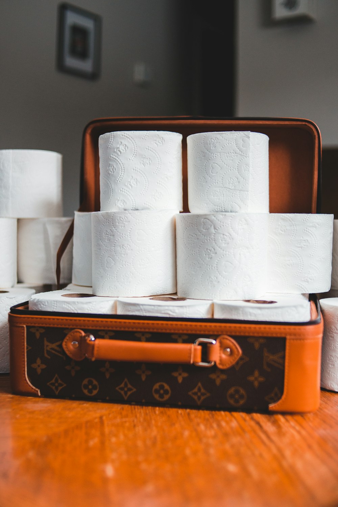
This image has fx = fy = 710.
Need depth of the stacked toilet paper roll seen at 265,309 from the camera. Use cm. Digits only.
84.8
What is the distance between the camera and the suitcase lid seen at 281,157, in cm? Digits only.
104.6
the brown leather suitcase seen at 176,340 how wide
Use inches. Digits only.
16.0
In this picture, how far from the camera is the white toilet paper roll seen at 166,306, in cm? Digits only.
86.7
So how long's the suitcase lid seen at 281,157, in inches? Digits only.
13.6
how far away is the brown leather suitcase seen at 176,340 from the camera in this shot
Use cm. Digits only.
85.3
